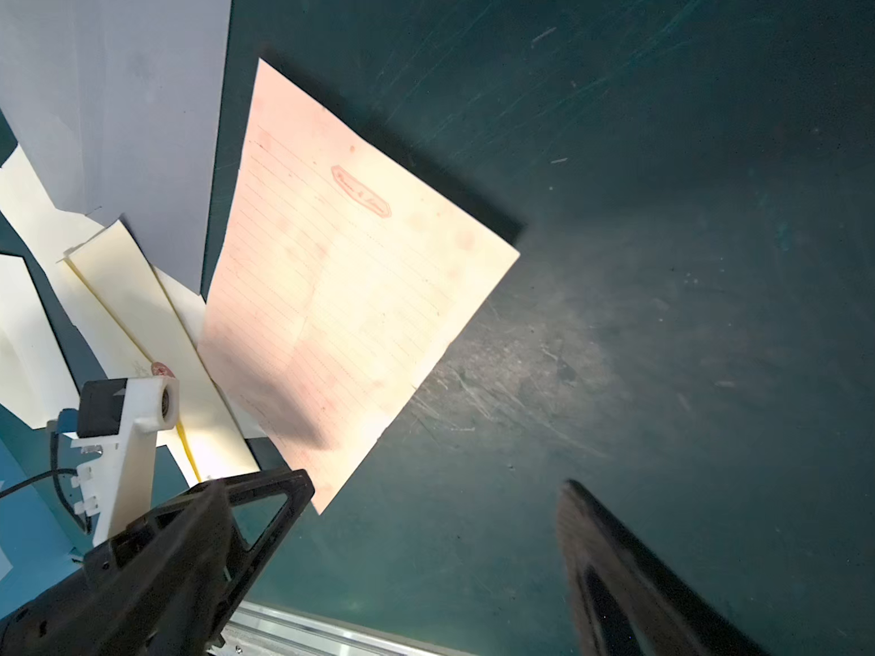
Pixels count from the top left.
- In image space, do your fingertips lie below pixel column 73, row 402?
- Yes.
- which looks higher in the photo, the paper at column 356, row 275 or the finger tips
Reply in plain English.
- In the photo, the paper at column 356, row 275 appears higher than the finger tips.
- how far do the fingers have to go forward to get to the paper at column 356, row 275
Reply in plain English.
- Ignoring sideways offset, the paper at column 356, row 275 is ahead of the fingertips along the gripper's pointing direction by 11.9 cm.
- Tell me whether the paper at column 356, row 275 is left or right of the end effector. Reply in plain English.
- To bring the tool in line with the paper at column 356, row 275, nudge it left.
